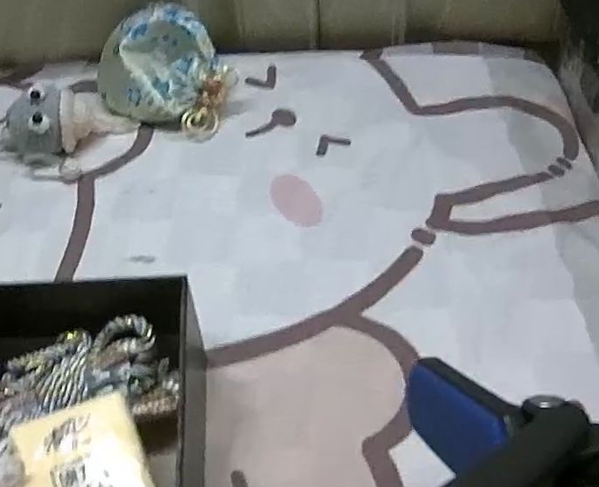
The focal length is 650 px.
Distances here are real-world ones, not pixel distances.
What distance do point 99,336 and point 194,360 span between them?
48 mm

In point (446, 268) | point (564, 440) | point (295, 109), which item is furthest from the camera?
point (295, 109)

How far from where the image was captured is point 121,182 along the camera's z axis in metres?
0.414

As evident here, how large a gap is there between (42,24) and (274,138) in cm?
21.1

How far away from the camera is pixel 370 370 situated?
32.2 cm

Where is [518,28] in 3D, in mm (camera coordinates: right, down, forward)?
(182, -169, 485)

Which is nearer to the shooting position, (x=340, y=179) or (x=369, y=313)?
(x=369, y=313)

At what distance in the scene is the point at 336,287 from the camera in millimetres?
357

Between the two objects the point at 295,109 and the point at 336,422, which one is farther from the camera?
the point at 295,109

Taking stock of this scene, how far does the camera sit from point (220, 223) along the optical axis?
0.389 m

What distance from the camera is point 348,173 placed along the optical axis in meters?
0.413

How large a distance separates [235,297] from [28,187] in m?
0.174

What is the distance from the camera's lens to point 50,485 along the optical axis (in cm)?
22.9

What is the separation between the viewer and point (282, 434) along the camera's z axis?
0.299 metres

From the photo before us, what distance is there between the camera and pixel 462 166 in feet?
1.355

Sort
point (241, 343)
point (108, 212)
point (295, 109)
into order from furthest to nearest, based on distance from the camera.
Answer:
point (295, 109), point (108, 212), point (241, 343)

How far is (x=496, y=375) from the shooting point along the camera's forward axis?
0.318 m

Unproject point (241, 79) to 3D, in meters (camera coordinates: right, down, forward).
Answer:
(-0.042, -0.121, 0.469)

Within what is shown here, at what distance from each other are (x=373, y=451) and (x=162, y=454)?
0.099m

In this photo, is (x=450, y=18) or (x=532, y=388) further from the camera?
(x=450, y=18)

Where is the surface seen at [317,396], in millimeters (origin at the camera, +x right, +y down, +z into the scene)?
(10, 75, 313)

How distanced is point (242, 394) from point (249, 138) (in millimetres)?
190

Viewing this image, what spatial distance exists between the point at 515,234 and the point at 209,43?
24.4 cm
